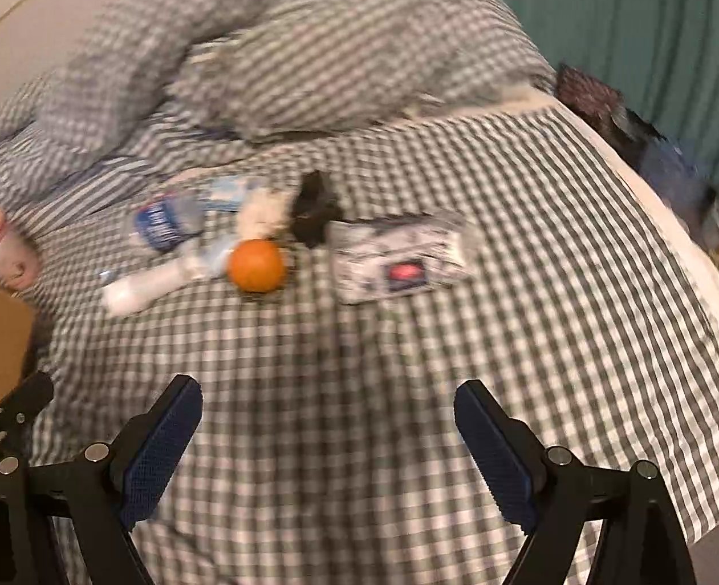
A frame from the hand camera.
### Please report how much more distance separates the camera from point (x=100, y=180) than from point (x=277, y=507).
Roughly 0.206 meters.

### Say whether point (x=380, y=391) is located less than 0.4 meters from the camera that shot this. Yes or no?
Yes.

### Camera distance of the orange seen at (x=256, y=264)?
About 0.298 meters.

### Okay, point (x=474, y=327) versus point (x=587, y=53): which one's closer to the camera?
Point (x=474, y=327), by the look of it.

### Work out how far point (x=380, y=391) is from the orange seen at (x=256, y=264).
They're about 0.150 meters apart.

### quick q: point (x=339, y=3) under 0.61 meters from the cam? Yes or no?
Yes.

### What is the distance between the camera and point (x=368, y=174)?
About 0.390 meters.

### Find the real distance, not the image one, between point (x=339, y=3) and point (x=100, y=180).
~0.438 meters

